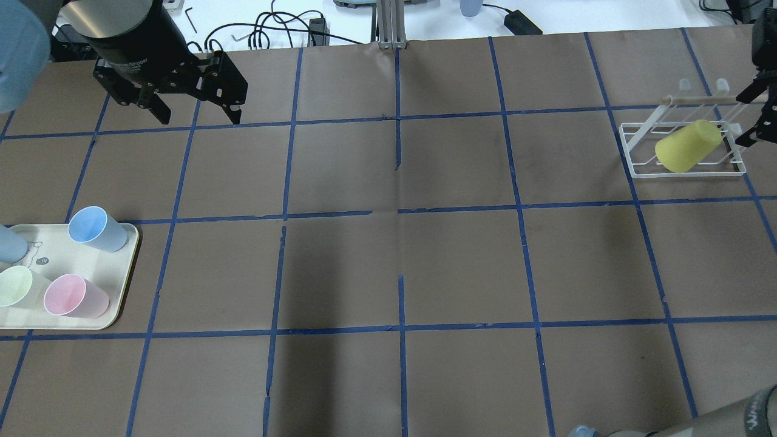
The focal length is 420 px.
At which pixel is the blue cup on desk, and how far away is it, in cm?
(468, 8), 118.4 cm
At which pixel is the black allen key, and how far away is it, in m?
(186, 10), 1.292 m
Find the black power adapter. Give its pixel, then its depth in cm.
(515, 20), 117.2 cm
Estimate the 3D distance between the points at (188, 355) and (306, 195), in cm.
38.1
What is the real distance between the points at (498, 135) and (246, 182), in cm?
57.1
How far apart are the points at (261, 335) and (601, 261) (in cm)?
66.3
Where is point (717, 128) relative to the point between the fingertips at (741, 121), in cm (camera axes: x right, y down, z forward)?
2.2, -0.4, 7.9
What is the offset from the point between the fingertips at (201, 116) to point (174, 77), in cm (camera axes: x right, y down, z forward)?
1.2, -1.8, -9.2
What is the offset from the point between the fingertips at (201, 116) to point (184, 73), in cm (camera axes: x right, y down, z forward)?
2.3, -2.2, -9.3
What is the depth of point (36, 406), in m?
0.767
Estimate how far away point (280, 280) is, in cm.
83.6
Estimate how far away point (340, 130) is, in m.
0.981
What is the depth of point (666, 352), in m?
0.743
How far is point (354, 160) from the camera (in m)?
0.945
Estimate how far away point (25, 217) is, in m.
0.927
